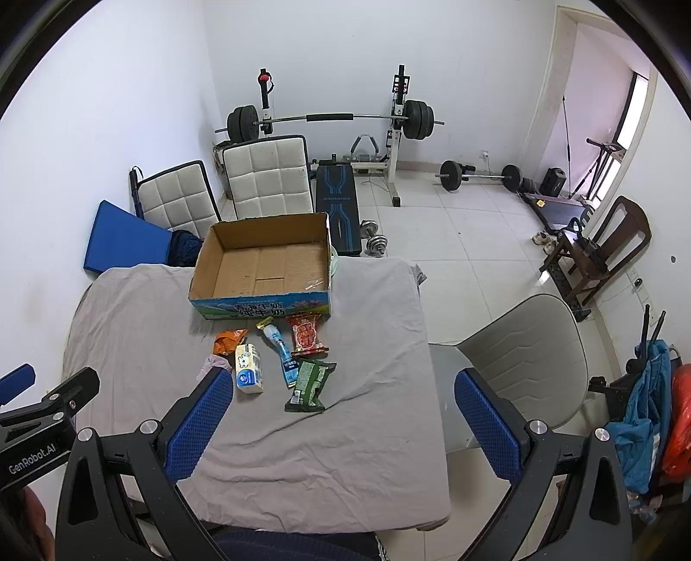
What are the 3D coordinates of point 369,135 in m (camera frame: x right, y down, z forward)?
(0.209, -1.272, 1.893)

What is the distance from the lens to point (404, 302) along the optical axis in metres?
0.64

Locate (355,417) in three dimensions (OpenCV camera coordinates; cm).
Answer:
(2.2, 24.5, 48.8)

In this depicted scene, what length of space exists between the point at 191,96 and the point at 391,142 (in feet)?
4.95

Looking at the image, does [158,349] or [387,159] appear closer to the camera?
[158,349]

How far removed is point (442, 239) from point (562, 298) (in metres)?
1.04

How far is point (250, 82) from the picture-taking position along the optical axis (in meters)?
1.46

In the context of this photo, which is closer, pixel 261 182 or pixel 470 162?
pixel 261 182

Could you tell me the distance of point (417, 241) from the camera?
173.9 cm

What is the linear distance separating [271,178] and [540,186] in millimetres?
2861

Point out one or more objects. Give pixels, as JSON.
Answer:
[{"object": "window", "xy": [629, 117]}]

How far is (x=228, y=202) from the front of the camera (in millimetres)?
2022

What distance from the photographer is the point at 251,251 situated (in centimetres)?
72.9

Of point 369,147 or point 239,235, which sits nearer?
point 239,235

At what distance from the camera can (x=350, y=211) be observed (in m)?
1.67

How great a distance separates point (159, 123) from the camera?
3.096ft

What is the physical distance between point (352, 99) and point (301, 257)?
1.70m

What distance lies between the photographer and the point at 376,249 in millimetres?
1639
